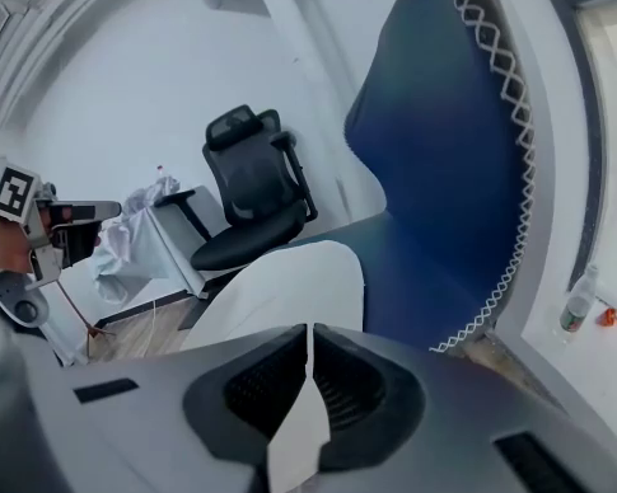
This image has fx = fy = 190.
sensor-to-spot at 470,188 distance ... 0.147 meters.
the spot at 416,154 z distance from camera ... 0.226 meters.
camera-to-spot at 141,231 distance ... 0.646 meters.
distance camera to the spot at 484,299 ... 0.154 meters.
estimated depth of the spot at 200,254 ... 0.706 meters.
